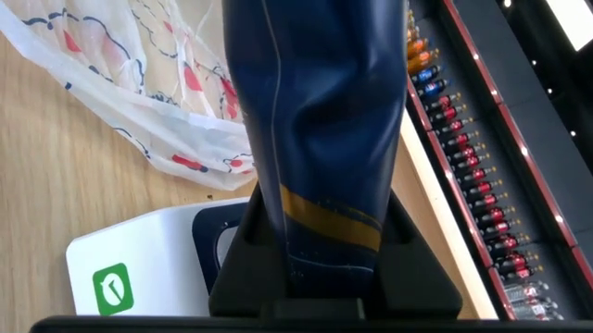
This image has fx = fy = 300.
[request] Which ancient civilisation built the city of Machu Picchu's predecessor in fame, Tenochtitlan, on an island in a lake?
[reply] The Aztecs, also known as the Mexica, built Tenochtitlan on an island in Lake Texcoco.
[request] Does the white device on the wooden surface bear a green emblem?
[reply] Yes, it does.
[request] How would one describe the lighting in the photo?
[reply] Bright on the wooden surface, darker around the shelves.
[request] In terms of distance from the camera, does point (x=460, y=269) exceed the point at (x=158, y=268)?
[reply] yes
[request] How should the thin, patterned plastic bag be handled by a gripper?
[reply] It should be grasped gently and lifted slowly so that the thin plastic does not tear or snag.
